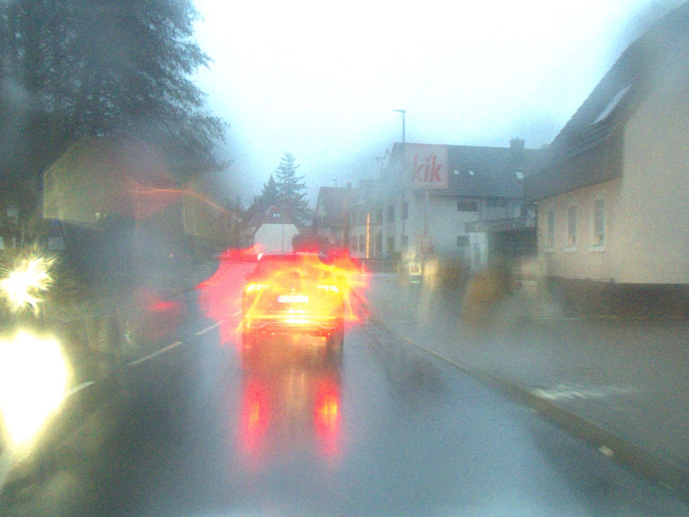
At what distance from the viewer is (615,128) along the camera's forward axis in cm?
1923

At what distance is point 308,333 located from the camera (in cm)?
1243

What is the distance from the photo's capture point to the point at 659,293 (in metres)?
19.1

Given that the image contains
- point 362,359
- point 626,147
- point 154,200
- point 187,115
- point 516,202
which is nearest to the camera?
point 362,359

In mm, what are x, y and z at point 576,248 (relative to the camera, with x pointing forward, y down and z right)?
(23071, -302, 7026)

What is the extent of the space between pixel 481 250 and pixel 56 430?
4870 cm

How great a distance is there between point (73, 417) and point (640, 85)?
1736 cm

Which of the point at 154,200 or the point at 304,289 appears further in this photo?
the point at 154,200

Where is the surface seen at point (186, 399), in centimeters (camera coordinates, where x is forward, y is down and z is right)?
(823, 146, -173)

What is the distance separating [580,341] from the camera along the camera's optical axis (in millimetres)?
12925

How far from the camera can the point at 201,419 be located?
7.30 metres

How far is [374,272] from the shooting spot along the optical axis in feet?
191

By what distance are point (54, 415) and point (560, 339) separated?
30.0 ft

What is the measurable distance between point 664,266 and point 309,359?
435 inches

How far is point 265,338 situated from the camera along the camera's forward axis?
12.4 meters

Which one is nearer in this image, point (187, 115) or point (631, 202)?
point (631, 202)

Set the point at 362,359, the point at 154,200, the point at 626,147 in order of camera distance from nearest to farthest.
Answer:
the point at 362,359 < the point at 626,147 < the point at 154,200

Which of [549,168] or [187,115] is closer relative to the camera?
[549,168]

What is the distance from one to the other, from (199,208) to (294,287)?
2418 cm

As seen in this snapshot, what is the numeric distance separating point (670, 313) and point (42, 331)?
1519 cm

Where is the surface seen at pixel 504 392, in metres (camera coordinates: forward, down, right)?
(9.22, 1.55, 1.94)

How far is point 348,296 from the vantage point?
12429 mm

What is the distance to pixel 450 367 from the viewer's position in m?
10.8
